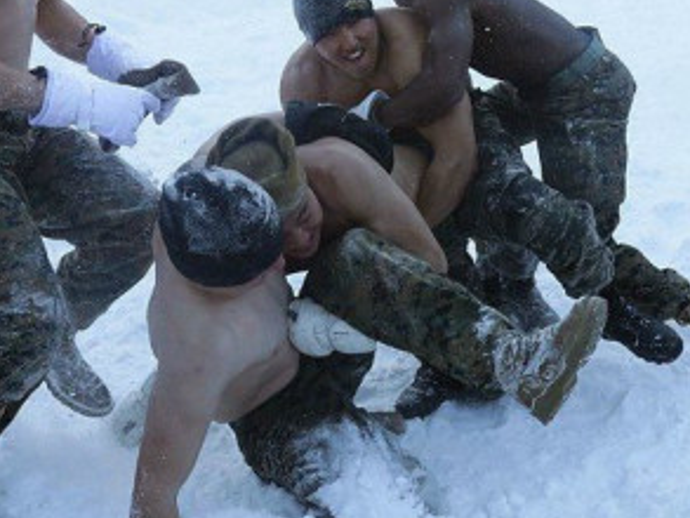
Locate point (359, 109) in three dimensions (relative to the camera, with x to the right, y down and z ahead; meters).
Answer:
(0.04, -0.40, 2.55)

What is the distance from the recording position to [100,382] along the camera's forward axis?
2.73m

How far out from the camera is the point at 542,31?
2836mm

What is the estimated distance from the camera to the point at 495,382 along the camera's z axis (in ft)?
6.86

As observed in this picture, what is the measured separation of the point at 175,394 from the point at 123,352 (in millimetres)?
1373

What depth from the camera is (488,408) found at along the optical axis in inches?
103

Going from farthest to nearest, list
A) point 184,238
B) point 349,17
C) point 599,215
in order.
point 599,215 > point 349,17 > point 184,238

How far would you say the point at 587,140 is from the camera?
290cm

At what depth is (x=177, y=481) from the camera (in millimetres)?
1987

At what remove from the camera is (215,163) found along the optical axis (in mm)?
2189

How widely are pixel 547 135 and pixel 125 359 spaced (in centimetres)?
156

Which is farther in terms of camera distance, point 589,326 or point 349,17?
point 349,17

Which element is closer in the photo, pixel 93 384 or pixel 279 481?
pixel 279 481

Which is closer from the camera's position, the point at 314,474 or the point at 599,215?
the point at 314,474

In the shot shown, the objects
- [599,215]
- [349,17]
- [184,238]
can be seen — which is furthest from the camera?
[599,215]

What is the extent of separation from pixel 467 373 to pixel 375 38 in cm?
99

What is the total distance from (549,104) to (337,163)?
95 centimetres

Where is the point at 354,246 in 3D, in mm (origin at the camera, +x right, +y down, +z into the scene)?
(24, -31, 2183)

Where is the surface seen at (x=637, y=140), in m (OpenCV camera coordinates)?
(1.48, -0.60, 4.73)

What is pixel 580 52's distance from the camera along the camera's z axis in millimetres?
2896

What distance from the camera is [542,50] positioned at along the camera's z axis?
2849mm

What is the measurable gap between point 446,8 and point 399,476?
4.25 ft

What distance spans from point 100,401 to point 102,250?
0.41 m
